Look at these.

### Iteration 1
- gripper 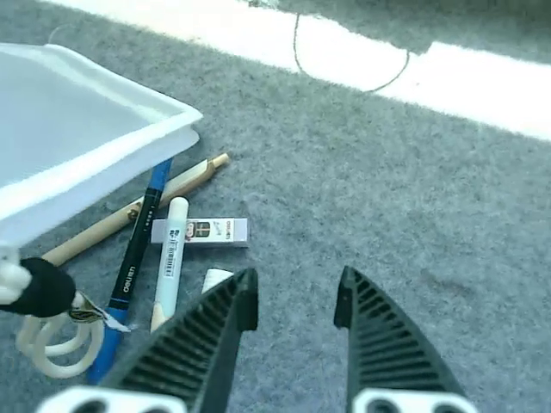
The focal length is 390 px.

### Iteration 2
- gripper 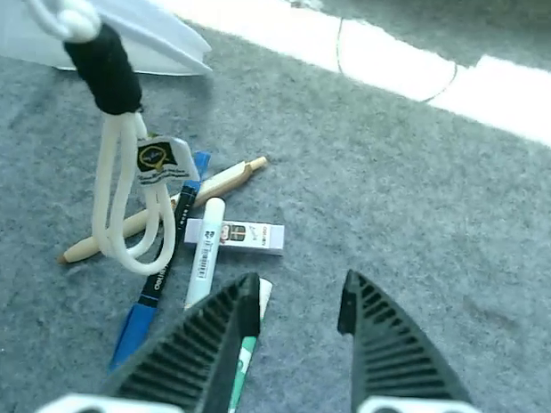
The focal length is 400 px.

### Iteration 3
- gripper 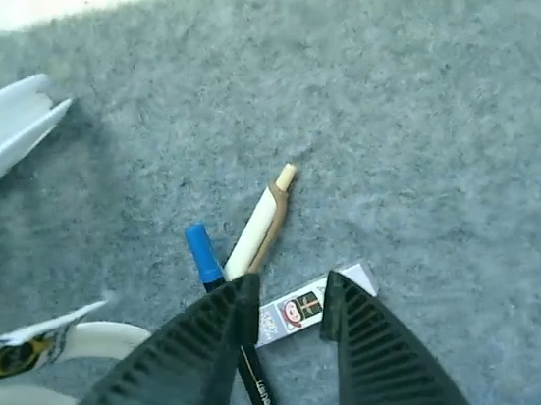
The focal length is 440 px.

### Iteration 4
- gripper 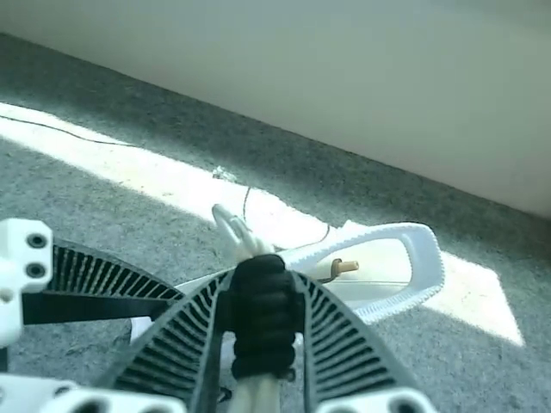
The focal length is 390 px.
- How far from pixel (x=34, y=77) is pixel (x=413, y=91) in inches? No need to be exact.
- 19 inches
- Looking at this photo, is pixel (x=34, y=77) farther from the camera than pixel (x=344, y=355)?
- yes
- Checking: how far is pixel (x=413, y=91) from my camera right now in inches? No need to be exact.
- 18 inches
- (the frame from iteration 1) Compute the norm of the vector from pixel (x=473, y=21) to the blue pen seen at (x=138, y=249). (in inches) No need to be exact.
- 13 inches
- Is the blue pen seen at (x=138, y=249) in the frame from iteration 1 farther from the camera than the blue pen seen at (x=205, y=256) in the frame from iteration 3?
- yes
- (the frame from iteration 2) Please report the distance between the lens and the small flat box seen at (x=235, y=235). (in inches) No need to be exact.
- 10 inches
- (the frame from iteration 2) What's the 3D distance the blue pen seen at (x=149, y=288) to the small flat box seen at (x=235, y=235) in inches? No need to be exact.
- 2 inches
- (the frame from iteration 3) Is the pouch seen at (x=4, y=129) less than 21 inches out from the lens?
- yes
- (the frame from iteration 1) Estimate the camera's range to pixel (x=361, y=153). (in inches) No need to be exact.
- 11 inches
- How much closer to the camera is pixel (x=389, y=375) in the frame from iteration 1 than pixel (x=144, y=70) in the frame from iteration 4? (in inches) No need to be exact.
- 18 inches
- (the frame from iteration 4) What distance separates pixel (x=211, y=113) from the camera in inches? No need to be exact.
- 20 inches
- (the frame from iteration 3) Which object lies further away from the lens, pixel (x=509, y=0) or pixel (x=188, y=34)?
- pixel (x=188, y=34)
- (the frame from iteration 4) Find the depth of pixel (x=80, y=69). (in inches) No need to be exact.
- 21 inches
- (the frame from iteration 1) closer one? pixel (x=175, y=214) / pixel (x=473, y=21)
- pixel (x=175, y=214)
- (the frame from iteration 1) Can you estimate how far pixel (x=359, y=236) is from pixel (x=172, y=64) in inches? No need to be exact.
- 8 inches
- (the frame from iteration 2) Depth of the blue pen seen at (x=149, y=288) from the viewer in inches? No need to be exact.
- 9 inches
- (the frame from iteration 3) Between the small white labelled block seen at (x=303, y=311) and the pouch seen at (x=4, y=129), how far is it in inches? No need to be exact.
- 6 inches
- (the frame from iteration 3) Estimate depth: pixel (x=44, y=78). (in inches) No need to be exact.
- 9 inches
